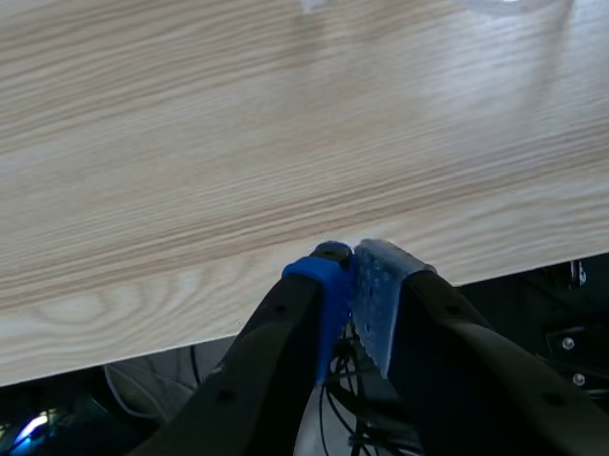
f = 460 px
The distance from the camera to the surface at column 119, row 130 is 23.7 centimeters.
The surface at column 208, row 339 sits 21.0 centimeters from the camera.
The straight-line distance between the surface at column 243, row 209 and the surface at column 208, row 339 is 6.3 centimeters.
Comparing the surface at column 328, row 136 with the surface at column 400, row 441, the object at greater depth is the surface at column 400, row 441.
